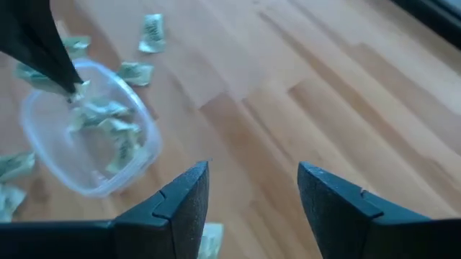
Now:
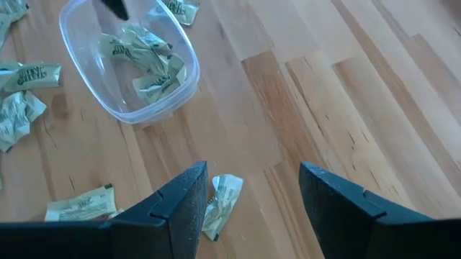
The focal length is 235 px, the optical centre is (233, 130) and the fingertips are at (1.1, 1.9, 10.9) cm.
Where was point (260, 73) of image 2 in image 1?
[219, 116]
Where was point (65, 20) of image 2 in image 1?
[28, 111]
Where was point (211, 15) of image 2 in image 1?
[165, 70]
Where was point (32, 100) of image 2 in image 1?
[10, 191]
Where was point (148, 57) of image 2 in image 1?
[112, 126]
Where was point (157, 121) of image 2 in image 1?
[132, 184]
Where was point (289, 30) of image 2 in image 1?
[239, 67]
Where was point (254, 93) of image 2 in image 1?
[217, 136]
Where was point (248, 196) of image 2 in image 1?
[230, 241]
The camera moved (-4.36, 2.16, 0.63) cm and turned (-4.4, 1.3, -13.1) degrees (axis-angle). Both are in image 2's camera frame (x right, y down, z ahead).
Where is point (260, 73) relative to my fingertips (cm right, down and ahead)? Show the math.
Same point in image 1: (219, 116)
Lens distortion: small
Without the rotation = (219, 116) rotated by (4.4, -1.3, 13.1) degrees = (219, 94)
Disparity in x = 219 - 260 = -41 px
Pixels from centre = 219 - 233 = -14 px
Depth = (focal length × move right - pixels from centre × move ahead) / disparity = (235 × (-4.36) - (-14) × 0.63) / (-41) = (-1024.6 - (-8.82)) / (-41) = -1015.78 / (-41) = 24.8 cm
Right of the camera = (x - centre x) × depth / focal length = (260 - 233) × 24.8 / 235 = 2.8 cm
Down from the camera = (y - centre y) × depth / focal length = (73 - 130) × 24.8 / 235 = -6.0 cm
Offset = (right, down, depth) - fingertips = (2.8, -6.0, 24.8) - (1.1, 1.9, 10.9) = (1.7, -7.9, 13.9) cm
Would the fingertips close on that exact spot? no
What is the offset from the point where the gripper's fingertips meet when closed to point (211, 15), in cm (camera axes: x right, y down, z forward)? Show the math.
Same point in image 1: (165, 70)
Lens distortion: small
Without the rotation = (165, 70) rotated by (4.4, -1.3, 13.1) degrees = (175, 35)
Disparity in x = 175 - 211 = -36 px
Pixels from centre = 175 - 233 = -58 px
Depth = (focal length × move right - pixels from centre × move ahead) / disparity = (235 × (-4.36) - (-58) × 0.63) / (-36) = (-1024.6 - (-36.54)) / (-36) = -988.06 / (-36) = 27.4 cm
Right of the camera = (x - centre x) × depth / focal length = (211 - 233) × 27.4 / 235 = -2.6 cm
Down from the camera = (y - centre y) × depth / focal length = (15 - 130) × 27.4 / 235 = -13.4 cm
Offset = (right, down, depth) - fingertips = (-2.6, -13.4, 27.4) - (1.1, 1.9, 10.9) = (-3.7, -15.3, 16.5) cm
Would the fingertips close on that exact spot? no
